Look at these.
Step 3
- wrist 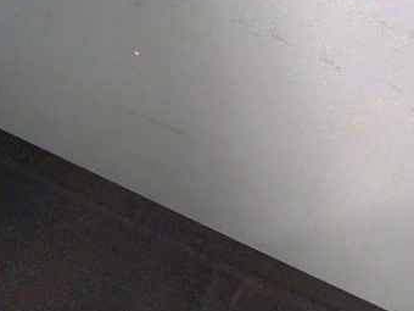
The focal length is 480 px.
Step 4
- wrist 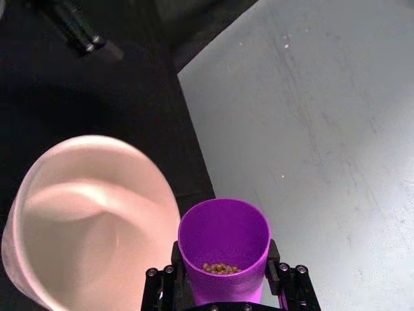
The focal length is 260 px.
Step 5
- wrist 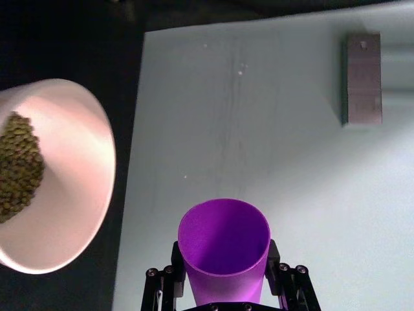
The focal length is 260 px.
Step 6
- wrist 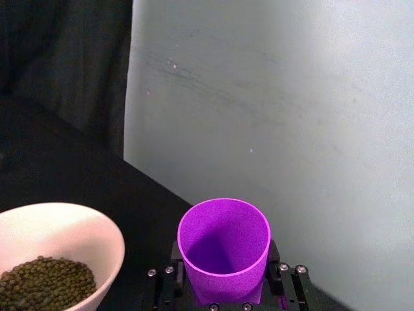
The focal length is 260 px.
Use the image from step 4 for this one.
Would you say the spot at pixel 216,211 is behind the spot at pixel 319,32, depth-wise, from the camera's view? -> No.
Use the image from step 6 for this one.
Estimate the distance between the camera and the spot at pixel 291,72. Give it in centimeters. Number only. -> 60.8
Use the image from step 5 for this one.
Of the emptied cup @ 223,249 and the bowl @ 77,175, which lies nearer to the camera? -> emptied cup
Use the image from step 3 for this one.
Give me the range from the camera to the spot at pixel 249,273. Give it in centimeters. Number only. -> 39.2
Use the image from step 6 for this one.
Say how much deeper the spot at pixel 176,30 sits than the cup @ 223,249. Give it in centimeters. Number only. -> 58.3
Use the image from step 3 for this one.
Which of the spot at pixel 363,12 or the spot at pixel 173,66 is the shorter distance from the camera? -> spot at pixel 363,12
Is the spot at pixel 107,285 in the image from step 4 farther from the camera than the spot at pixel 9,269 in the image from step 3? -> No.
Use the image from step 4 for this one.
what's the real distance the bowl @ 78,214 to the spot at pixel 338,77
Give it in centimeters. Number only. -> 63.2
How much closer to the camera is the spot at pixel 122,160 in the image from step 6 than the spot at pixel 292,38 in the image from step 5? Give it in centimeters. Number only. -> 21.4
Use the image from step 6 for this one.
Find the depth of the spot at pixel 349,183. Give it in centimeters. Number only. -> 59.3
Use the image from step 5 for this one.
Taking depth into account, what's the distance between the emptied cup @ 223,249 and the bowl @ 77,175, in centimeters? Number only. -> 15.9
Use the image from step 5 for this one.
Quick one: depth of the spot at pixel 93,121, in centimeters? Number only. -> 22.0
